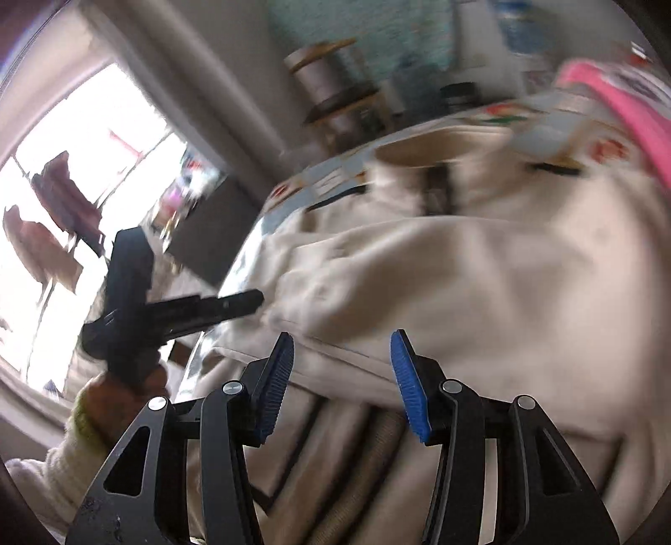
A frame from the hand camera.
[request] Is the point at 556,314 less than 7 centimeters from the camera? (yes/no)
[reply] no
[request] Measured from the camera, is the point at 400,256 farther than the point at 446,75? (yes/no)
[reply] no
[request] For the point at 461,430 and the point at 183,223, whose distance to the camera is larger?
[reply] the point at 183,223
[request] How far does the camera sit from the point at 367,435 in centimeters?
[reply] 15.6 centimeters
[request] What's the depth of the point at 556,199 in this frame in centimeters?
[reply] 17.2 centimeters
